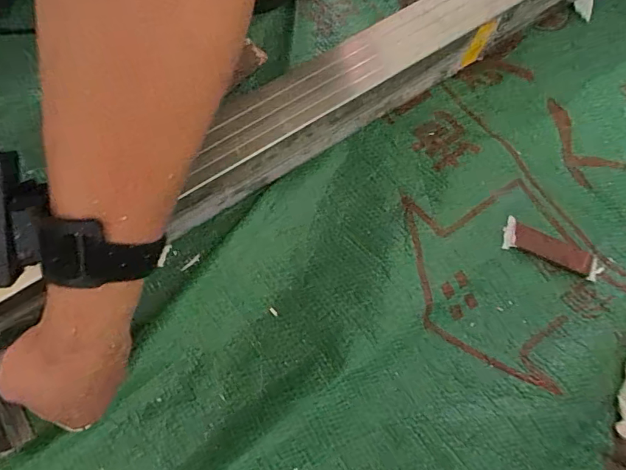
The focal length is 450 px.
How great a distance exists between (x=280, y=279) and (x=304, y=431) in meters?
0.124

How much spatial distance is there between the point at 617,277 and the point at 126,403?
0.431 meters

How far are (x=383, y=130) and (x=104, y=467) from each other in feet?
1.247

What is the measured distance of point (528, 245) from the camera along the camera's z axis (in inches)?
16.06

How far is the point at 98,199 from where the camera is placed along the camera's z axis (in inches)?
8.04

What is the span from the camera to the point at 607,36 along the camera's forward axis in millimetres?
684

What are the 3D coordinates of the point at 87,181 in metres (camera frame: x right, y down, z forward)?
(-0.099, -0.024, 0.199)

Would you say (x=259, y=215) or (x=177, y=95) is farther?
(x=259, y=215)

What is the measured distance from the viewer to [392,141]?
0.446 m

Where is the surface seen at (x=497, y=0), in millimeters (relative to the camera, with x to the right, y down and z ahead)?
(185, -235, 452)

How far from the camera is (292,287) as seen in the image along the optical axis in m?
0.392

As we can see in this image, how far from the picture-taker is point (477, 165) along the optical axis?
0.429 metres

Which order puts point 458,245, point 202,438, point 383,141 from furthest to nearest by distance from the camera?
point 383,141
point 458,245
point 202,438

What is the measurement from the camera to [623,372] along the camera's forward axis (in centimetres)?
37.2

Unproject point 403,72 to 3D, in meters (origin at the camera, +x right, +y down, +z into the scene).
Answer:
(0.082, -0.148, 0.412)

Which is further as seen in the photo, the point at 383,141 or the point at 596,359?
the point at 383,141

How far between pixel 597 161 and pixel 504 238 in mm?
145

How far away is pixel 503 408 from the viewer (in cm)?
35.8

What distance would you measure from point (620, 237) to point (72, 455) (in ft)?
1.651

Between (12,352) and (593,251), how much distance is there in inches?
18.28

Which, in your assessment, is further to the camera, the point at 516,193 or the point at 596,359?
the point at 516,193

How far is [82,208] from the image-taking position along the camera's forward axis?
8.14 inches

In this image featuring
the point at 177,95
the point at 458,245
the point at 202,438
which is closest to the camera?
the point at 177,95
